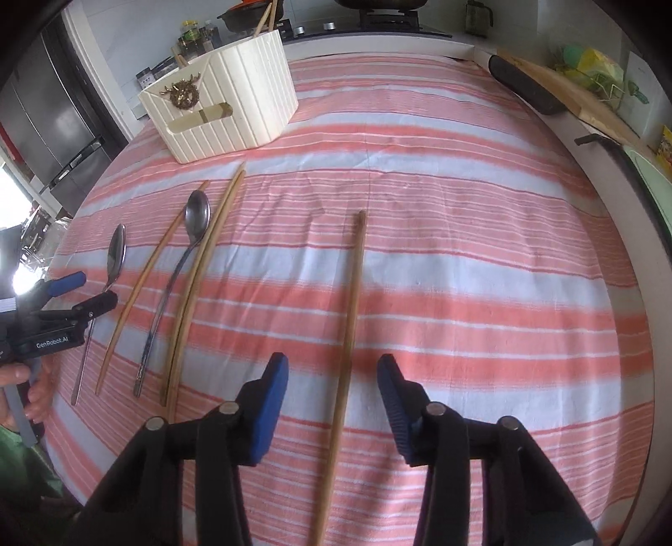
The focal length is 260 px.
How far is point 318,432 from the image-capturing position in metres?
0.12

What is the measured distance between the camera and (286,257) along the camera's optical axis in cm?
17.3

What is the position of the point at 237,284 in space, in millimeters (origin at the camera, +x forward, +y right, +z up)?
(170, -65, 4)

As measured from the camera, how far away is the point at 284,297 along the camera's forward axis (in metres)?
0.16

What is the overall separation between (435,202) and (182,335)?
0.21m

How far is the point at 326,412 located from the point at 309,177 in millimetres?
180

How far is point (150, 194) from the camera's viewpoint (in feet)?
0.84

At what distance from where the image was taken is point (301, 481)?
0.11m

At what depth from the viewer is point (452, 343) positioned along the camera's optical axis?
0.13 m

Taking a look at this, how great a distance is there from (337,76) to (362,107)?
17.7 centimetres

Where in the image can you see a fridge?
[55, 122]

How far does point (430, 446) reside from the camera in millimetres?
67

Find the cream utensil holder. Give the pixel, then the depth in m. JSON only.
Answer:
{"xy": [219, 109], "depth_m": 0.201}

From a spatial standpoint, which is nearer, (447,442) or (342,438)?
(447,442)

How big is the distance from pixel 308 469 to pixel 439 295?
12.3 centimetres

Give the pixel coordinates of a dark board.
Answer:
(524,87)

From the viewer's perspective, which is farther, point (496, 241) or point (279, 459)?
point (496, 241)

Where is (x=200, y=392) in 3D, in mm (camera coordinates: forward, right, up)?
(138, -82, -64)

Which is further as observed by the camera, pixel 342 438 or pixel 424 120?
pixel 424 120

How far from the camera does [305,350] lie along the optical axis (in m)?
0.14
